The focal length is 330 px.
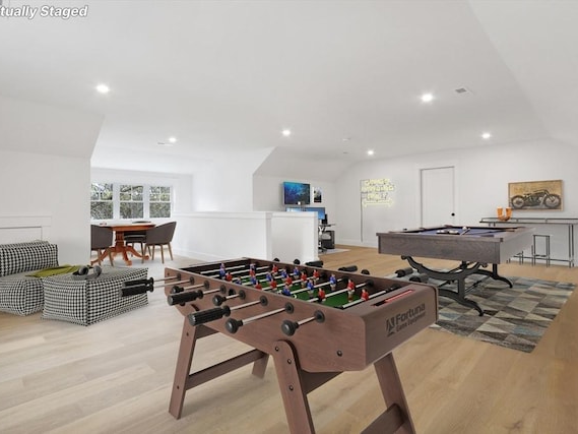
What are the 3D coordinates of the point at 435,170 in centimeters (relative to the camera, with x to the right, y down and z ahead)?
(343, -110, 756)

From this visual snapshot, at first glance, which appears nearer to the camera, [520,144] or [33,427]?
[33,427]

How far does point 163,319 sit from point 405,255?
2520 mm

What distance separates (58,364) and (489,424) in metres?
2.60

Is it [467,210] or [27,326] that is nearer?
[27,326]

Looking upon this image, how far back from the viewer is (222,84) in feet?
11.5

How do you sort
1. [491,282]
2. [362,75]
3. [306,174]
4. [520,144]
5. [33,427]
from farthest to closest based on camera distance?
[306,174]
[520,144]
[491,282]
[362,75]
[33,427]

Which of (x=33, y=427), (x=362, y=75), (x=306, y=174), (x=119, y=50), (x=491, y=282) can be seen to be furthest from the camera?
(x=306, y=174)

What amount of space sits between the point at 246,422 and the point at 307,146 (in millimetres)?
5757

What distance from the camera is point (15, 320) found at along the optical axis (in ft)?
10.2

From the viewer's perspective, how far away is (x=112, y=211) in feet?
27.8

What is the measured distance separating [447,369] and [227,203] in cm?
687

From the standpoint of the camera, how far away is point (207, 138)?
6083 mm

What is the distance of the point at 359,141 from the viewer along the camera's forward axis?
20.9ft

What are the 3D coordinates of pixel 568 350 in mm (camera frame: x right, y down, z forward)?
(2015, 959, 2310)

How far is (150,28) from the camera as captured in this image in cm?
241

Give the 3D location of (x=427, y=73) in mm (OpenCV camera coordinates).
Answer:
(1366, -1413, 3187)

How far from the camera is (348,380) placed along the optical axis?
77.7 inches

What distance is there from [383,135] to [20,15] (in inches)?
200

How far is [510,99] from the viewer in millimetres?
3924

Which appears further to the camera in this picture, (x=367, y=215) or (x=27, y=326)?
(x=367, y=215)

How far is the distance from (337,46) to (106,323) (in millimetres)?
3177

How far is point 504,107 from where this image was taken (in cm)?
424
